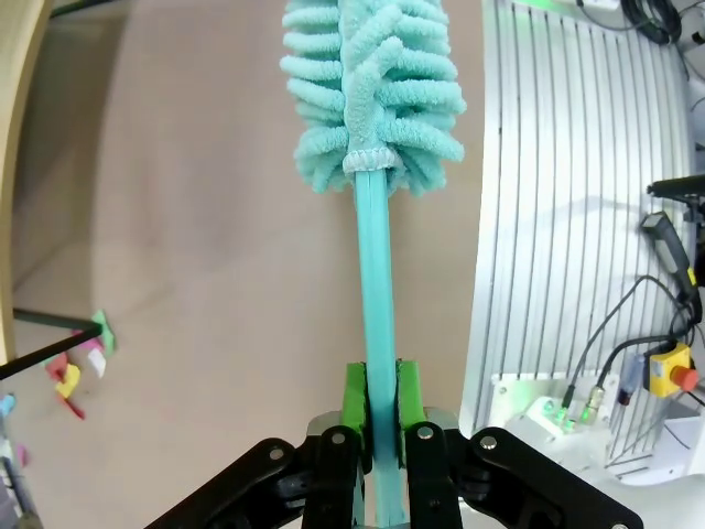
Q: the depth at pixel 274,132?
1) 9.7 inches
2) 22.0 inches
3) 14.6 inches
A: 3
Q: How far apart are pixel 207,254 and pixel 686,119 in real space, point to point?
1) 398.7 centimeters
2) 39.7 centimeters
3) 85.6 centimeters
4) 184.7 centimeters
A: 3
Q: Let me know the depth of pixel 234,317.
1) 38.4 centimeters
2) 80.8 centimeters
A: 1
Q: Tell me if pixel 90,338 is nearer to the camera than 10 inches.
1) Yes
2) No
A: 2
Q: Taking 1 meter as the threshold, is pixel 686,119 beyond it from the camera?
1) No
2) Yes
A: 1
